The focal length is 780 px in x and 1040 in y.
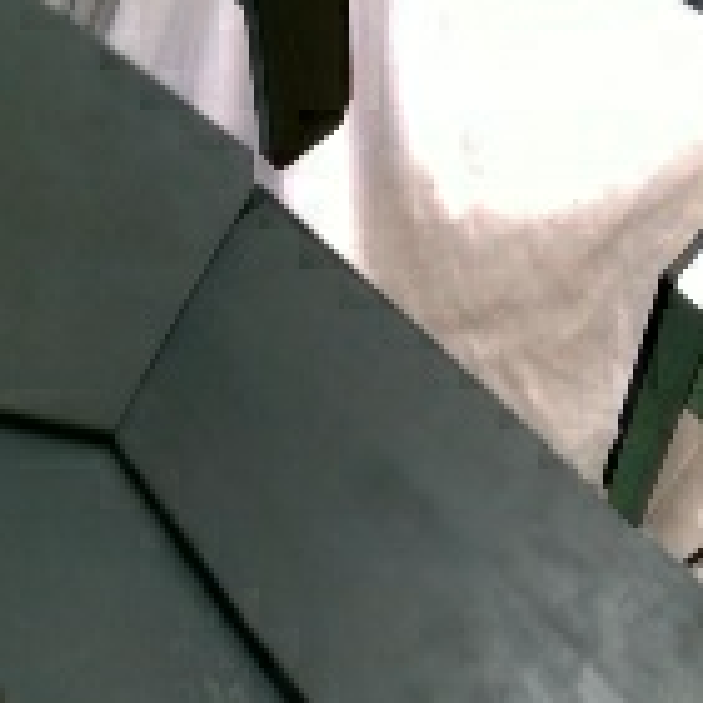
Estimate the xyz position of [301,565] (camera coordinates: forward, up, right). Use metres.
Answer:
(0.442, -0.092, -0.028)

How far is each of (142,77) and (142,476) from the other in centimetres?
22.1

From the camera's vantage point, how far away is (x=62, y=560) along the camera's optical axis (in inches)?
15.29

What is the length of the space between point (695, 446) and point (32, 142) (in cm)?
46.6

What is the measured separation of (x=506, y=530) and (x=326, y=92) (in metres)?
0.335

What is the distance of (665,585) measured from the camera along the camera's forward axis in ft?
1.385

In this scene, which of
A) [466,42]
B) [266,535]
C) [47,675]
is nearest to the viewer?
[47,675]

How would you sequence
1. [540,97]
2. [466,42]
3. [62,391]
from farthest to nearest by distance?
[466,42] > [540,97] > [62,391]

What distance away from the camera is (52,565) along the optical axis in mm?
380

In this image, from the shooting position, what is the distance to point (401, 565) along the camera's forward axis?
1.437 feet

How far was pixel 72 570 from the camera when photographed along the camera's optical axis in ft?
1.272

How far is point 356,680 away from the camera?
0.399 m

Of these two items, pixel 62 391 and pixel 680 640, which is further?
pixel 62 391

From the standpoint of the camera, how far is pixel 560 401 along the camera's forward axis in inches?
23.07

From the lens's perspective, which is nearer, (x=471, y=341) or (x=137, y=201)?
(x=137, y=201)

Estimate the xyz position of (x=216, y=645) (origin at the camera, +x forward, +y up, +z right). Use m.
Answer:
(0.409, -0.117, -0.071)

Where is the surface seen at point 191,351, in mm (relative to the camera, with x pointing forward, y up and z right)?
(549, -1, -109)

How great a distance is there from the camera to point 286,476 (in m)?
0.479

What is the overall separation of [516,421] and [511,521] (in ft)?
0.205

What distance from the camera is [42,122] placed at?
1.637 feet

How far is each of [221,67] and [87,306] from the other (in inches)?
15.85

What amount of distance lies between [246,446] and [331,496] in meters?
0.063

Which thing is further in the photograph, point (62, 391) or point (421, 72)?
point (421, 72)
